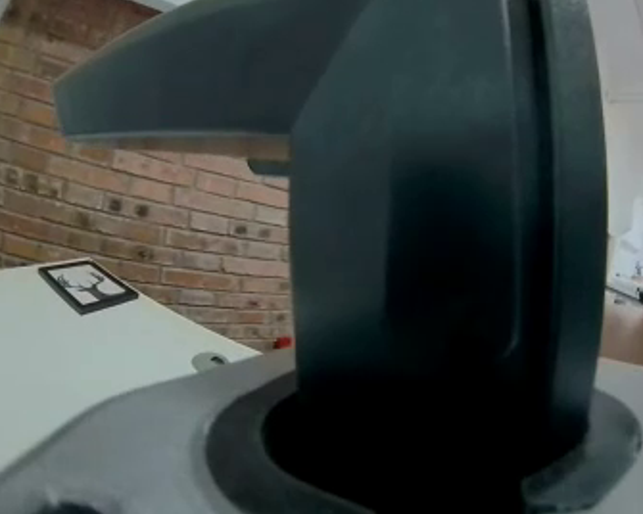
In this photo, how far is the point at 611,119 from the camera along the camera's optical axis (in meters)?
1.952

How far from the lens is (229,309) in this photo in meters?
1.024

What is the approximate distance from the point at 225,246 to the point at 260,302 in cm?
23.1

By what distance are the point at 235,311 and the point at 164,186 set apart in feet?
1.485

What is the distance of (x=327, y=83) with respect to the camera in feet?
0.169

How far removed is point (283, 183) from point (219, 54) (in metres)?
0.919

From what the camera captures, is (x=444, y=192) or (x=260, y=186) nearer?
(x=444, y=192)

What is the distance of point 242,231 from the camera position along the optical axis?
3.142ft

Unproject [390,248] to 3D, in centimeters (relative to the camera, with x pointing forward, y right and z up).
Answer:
(5.2, 1.2, 0.1)

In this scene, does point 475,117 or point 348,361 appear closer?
point 475,117

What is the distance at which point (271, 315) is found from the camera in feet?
3.592

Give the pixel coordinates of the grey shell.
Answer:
(91,491)

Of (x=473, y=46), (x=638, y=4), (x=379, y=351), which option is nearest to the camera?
(x=473, y=46)

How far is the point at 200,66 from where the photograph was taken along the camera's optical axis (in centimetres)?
6.8

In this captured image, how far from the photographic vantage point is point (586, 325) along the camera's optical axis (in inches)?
1.56

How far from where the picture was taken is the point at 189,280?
94.0 cm

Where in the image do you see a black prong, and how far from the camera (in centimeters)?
(421, 223), 4.9 centimeters

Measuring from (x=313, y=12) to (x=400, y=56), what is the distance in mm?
24

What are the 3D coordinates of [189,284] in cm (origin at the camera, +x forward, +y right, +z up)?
(94.3, -41.3, -9.4)
